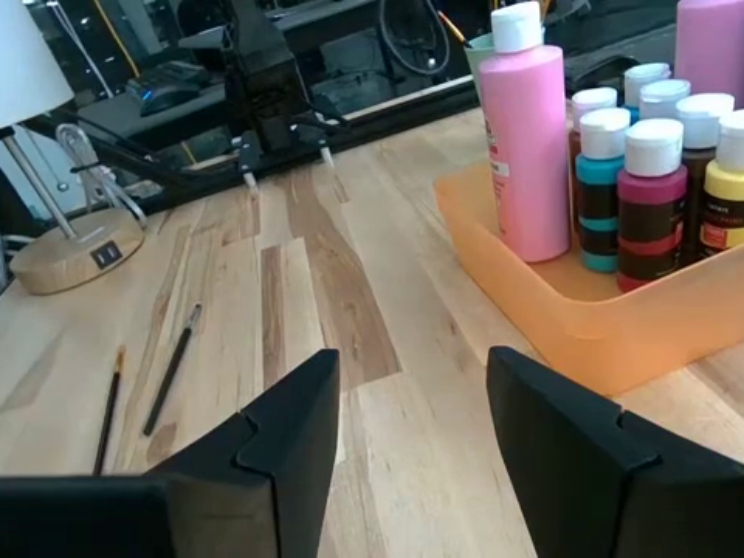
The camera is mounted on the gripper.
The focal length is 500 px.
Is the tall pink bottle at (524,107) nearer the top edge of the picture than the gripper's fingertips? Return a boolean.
True.
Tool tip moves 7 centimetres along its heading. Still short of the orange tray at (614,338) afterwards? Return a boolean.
true
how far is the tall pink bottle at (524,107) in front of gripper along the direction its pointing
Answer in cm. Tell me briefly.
About 21.8 centimetres along the axis.
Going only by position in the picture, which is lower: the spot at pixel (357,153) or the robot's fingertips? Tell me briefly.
The robot's fingertips are lower in the picture.
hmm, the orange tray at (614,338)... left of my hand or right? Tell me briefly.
Right, as far as I can tell.
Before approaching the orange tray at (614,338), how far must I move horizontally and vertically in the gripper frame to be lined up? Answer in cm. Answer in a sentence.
Shift 9.7 centimetres to the right and 4.8 centimetres down.
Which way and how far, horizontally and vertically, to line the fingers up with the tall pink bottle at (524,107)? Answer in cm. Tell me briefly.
7.8 centimetres to the right and 4.7 centimetres up.
